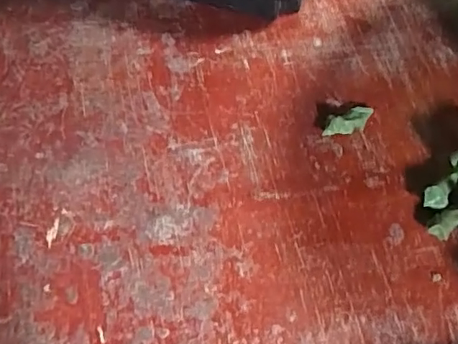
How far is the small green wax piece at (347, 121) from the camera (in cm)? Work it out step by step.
Edge pixels: (321, 131), (373, 112)
Actual size ≈ 2.4 cm
Apparent size = √((373 − 321)² + (131 − 112)²) = 55 px
Focal length ≈ 530 px
Distance from the camera = focal length × actual size ÷ apparent size = 530 × 2.4 ÷ 55 = 23.1 cm
